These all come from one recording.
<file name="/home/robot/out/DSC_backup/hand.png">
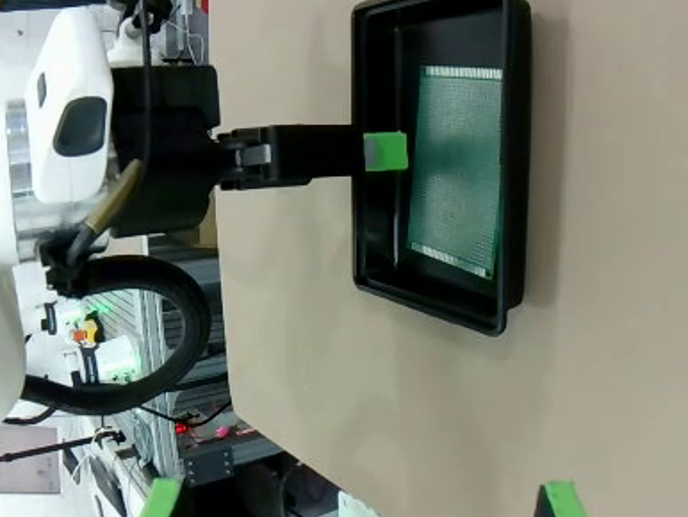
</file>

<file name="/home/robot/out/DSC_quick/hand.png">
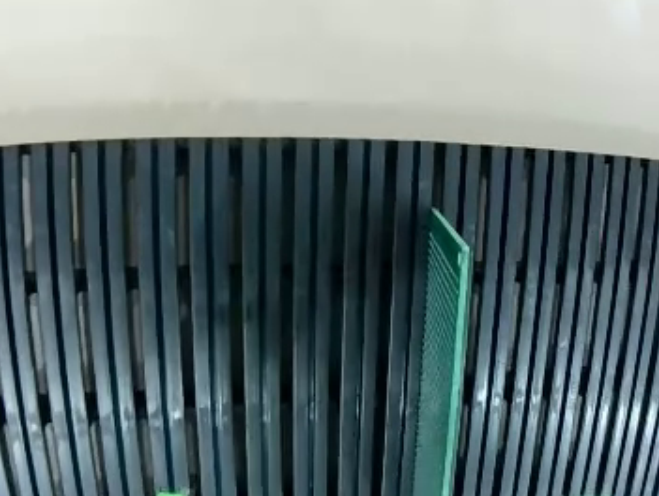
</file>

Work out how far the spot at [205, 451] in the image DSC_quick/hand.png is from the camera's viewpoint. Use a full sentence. The distance between the lens and the spot at [205, 451] in the image DSC_quick/hand.png is 0.212 m.
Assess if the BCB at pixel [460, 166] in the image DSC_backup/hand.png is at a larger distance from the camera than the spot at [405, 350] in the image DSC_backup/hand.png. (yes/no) No
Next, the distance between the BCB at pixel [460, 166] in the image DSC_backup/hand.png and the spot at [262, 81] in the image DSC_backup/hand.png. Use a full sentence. A straight line from the BCB at pixel [460, 166] in the image DSC_backup/hand.png to the spot at [262, 81] in the image DSC_backup/hand.png would be 0.271 m long.
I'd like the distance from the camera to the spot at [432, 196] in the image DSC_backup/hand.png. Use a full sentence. The range from the camera to the spot at [432, 196] in the image DSC_backup/hand.png is 0.398 m.
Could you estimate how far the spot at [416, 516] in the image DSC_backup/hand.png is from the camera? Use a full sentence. The picture puts the spot at [416, 516] in the image DSC_backup/hand.png at a depth of 0.446 m.
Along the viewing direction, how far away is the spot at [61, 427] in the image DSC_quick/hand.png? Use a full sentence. Relative to the camera, the spot at [61, 427] in the image DSC_quick/hand.png sits at a depth of 0.201 m.
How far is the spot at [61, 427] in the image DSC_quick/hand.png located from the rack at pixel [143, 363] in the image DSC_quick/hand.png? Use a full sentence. The segment joining the spot at [61, 427] in the image DSC_quick/hand.png and the rack at pixel [143, 363] in the image DSC_quick/hand.png has a length of 0.036 m.
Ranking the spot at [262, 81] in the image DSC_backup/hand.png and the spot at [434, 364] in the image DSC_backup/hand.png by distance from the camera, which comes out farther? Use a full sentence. Of the spot at [262, 81] in the image DSC_backup/hand.png and the spot at [434, 364] in the image DSC_backup/hand.png, the more remote from the camera is the spot at [262, 81] in the image DSC_backup/hand.png.
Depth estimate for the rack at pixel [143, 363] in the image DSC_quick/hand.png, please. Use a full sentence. Along the camera's viewing axis, the rack at pixel [143, 363] in the image DSC_quick/hand.png is 0.206 m out.
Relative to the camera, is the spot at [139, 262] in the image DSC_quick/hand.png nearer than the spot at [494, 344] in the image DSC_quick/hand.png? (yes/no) Yes
